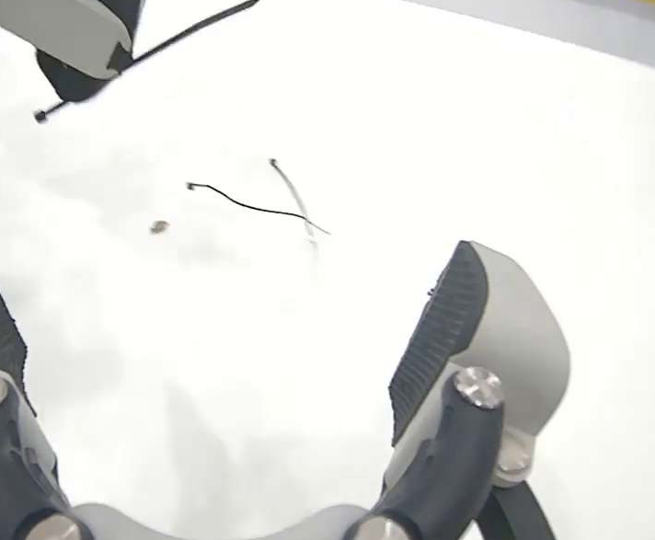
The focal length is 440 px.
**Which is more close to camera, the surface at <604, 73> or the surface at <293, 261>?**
The surface at <293, 261>.

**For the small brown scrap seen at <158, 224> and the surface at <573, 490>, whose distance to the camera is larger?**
The small brown scrap seen at <158, 224>.

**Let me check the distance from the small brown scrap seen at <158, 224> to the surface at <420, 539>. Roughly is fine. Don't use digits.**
Twenty-seven centimetres.

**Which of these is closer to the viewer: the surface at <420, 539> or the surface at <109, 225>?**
The surface at <420, 539>.

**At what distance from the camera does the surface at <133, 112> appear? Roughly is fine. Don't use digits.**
Thirty-five centimetres.

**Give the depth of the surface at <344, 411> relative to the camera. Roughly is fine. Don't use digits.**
Twenty-four centimetres.

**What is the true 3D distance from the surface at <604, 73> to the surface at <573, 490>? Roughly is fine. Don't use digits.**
Thirty-two centimetres.

